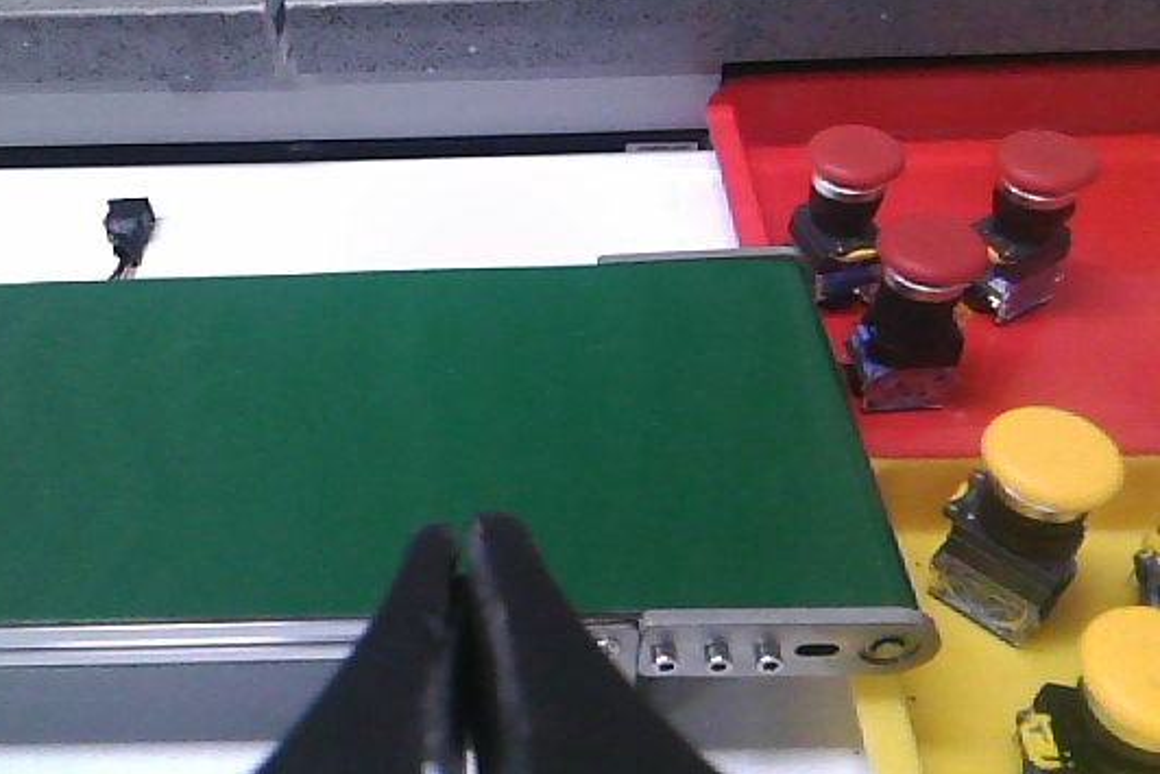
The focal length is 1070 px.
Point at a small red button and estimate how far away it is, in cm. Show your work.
Pixel: (851, 153)
Opposite edges: (810, 156), (903, 156)
Span in the image = 903 - 810 = 93 px
Physical span: about 3.6 cm
Distance = focal length * physical span / span in the image = 1070 * 3.6 / 93 = 41.4 cm
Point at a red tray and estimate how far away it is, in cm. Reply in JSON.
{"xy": [1080, 354], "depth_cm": 44.7}
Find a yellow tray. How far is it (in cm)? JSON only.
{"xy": [938, 720], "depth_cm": 34.0}
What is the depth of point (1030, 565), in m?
0.335
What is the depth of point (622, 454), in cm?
33.9
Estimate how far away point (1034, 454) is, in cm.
32.0
